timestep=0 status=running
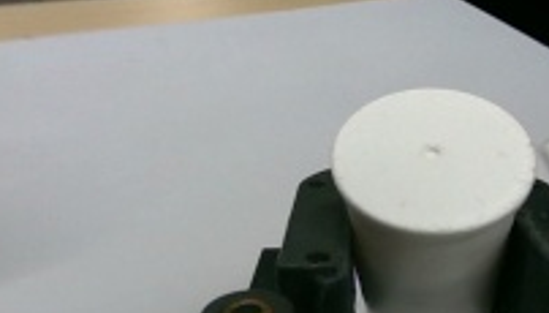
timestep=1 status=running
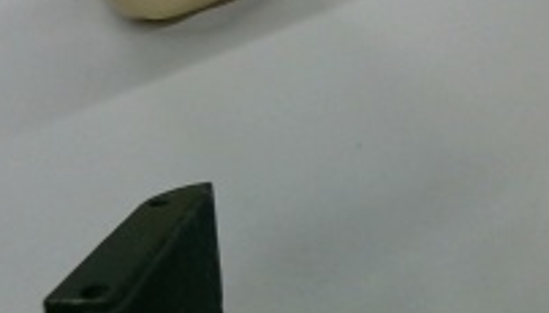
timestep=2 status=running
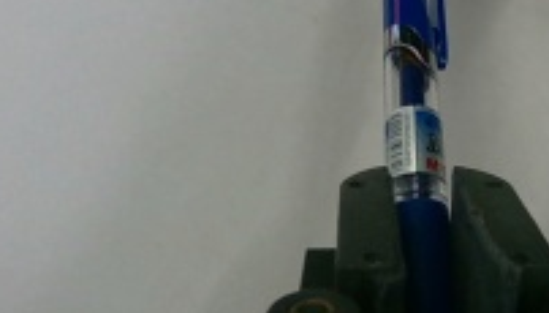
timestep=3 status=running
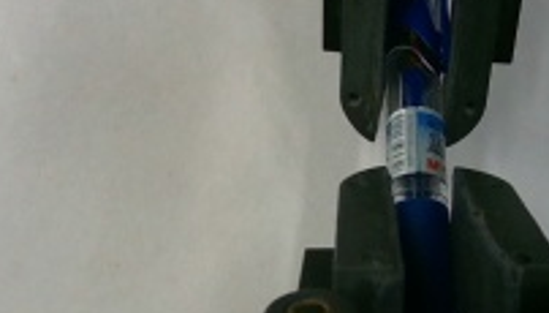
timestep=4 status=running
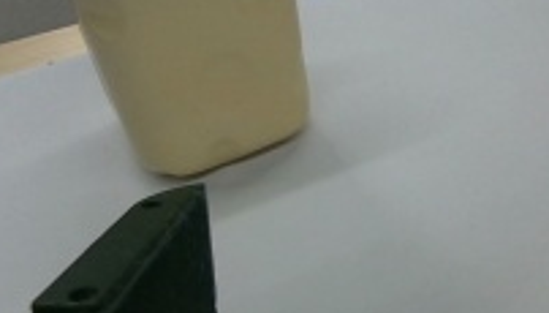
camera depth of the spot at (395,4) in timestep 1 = 25.0cm
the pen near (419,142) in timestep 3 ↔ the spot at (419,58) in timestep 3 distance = 3.2cm
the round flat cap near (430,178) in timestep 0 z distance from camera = 8.0cm
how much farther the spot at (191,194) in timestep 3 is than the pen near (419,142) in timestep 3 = 7.1cm
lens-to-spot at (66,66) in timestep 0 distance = 37.5cm
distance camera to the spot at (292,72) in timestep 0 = 41.0cm
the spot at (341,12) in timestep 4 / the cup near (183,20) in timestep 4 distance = 18.5cm
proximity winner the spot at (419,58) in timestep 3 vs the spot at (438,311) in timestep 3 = The spot at (438,311) in timestep 3
